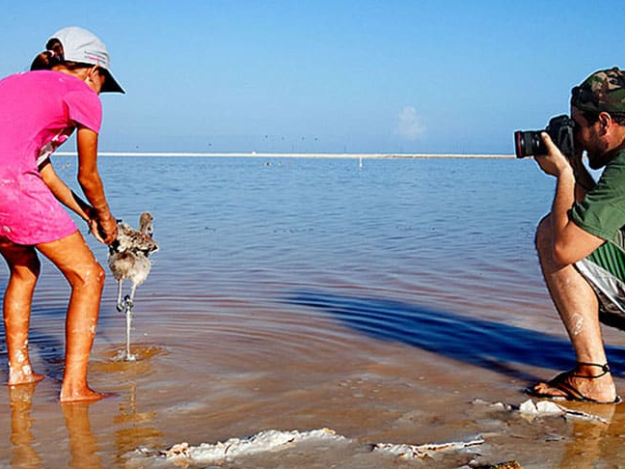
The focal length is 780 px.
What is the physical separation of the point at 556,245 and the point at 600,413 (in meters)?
0.95

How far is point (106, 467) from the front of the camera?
11.4ft

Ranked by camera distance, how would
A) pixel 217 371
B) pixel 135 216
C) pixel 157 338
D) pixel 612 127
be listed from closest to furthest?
pixel 612 127 → pixel 217 371 → pixel 157 338 → pixel 135 216

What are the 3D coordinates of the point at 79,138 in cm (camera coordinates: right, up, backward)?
(-130, 53, -440)

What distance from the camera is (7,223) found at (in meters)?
4.30

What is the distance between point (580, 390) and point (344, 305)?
3.20m

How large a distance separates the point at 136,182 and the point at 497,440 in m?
29.2

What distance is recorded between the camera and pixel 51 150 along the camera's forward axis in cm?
474

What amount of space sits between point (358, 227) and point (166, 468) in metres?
11.1

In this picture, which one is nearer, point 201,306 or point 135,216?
point 201,306

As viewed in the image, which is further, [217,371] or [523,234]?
[523,234]

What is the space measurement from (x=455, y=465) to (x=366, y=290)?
472 cm

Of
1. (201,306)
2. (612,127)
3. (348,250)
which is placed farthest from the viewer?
(348,250)

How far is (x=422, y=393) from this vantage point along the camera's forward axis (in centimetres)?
459

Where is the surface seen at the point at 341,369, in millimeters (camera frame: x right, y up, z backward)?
(196, -893, -5151)

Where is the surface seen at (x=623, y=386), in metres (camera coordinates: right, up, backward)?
(1.91, -0.93, -4.69)

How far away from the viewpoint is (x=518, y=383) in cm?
478

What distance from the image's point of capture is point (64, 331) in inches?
254

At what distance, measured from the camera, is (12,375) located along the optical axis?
4.85 meters

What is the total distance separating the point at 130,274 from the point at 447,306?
9.98 ft

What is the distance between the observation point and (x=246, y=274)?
29.6 feet

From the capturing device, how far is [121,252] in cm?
559

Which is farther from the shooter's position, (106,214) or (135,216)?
(135,216)
